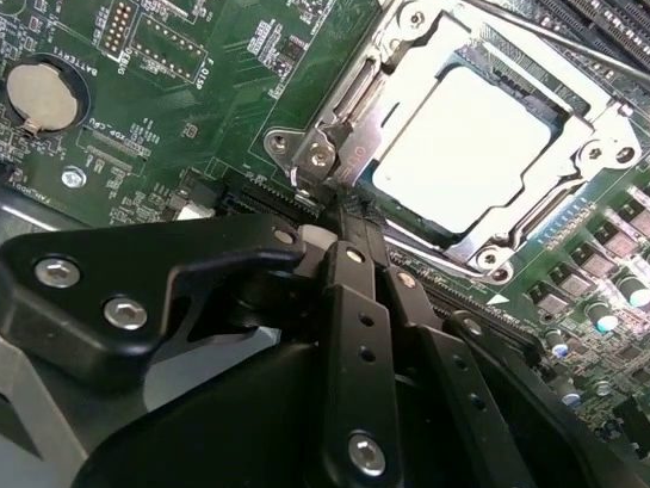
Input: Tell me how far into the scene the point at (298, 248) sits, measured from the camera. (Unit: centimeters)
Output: 11.0 centimeters
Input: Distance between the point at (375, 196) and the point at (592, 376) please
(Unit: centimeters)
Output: 13.4 centimeters
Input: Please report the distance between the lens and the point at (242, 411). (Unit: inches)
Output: 2.7 inches
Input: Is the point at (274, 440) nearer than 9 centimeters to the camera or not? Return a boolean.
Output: true
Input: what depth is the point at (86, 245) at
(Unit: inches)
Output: 3.1 inches
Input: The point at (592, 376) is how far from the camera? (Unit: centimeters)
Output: 20.6 centimeters
